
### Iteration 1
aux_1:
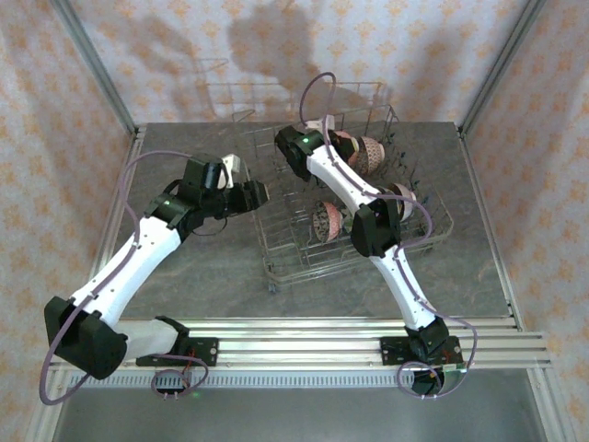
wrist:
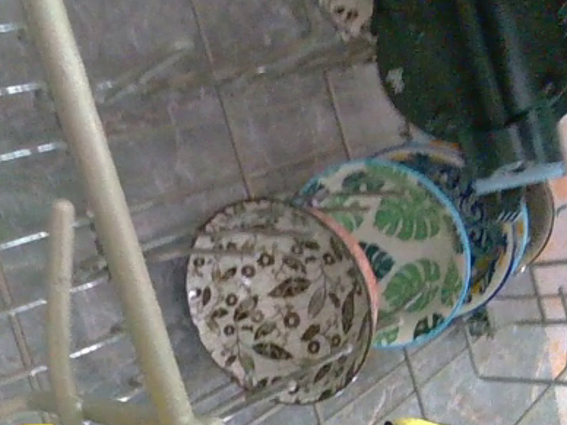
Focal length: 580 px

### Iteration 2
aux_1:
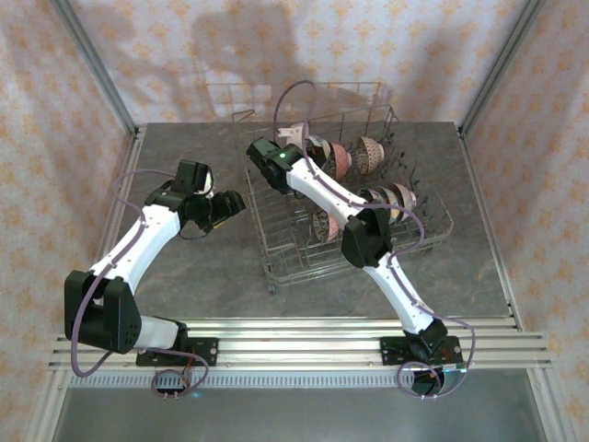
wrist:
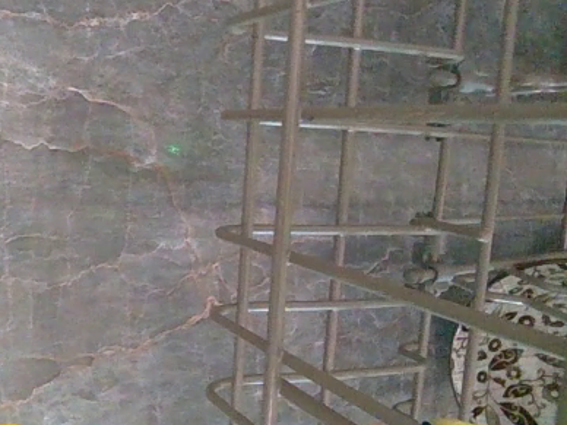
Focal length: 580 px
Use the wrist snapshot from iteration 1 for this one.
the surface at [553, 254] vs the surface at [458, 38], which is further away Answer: Looks like the surface at [553, 254].
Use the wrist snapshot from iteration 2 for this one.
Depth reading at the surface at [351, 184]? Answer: Estimated at 28.3 cm.

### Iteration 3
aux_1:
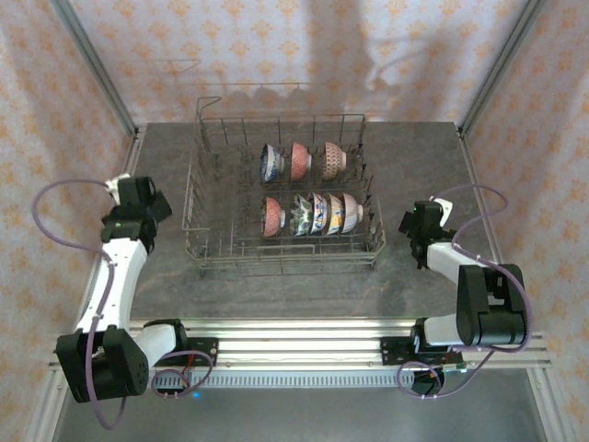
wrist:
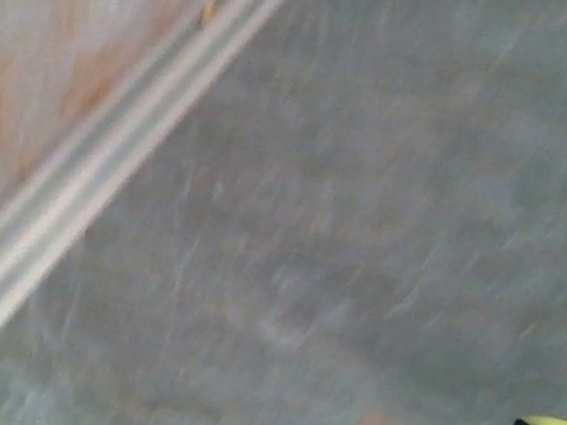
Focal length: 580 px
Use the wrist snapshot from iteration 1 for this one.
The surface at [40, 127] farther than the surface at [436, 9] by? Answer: Just about 15.4 cm.
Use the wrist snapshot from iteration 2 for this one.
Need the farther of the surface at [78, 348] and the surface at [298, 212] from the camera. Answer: The surface at [298, 212] is further.
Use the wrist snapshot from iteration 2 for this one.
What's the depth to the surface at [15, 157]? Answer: About 18.8 cm.
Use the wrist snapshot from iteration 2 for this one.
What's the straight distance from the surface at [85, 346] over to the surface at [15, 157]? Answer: approx 7.6 cm
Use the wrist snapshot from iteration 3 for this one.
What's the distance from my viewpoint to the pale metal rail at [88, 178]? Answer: That's 31.2 cm.
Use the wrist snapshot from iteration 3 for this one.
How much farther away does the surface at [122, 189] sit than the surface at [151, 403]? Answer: 4.7 cm behind.
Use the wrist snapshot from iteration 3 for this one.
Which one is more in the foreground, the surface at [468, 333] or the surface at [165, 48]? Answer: The surface at [468, 333], I think.
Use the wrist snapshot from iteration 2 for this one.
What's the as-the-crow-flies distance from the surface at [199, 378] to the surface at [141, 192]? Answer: I get 8.6 cm.
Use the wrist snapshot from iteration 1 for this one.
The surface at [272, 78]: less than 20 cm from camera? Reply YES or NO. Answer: NO
